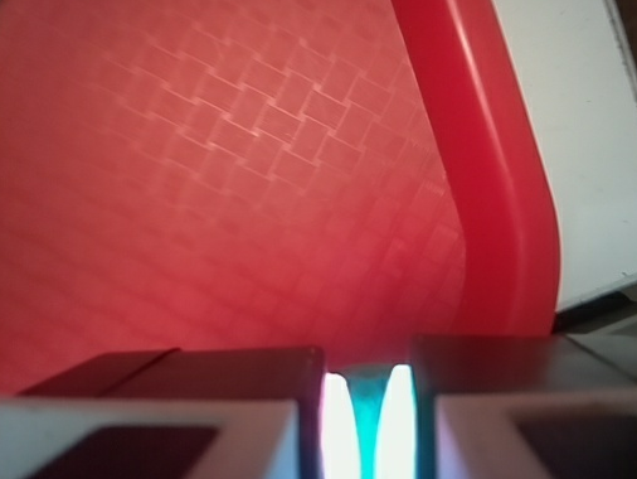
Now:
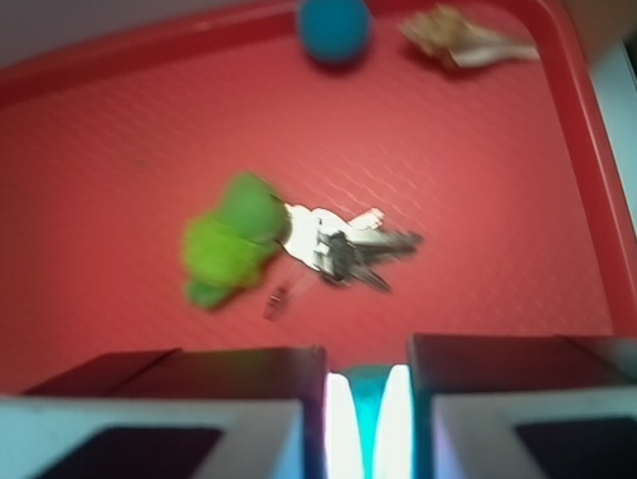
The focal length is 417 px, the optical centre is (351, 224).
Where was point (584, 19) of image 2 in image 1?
out of view
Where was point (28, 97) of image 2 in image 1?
out of view
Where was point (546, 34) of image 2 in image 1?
out of view
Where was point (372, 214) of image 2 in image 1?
out of view
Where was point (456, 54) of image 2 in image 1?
out of view
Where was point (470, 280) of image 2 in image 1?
[112, 85]
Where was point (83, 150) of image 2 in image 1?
out of view
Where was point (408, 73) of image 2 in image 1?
out of view
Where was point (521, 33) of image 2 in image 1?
out of view
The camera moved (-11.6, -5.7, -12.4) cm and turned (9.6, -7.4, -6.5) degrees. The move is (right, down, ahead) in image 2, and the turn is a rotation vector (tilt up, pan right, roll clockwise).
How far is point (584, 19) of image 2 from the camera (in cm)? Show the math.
In image 1: out of view, so can't triangulate
Estimated depth ≈ 24.0 cm
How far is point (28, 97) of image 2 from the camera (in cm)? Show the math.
In image 1: out of view, so can't triangulate
Estimated depth ≈ 27.0 cm
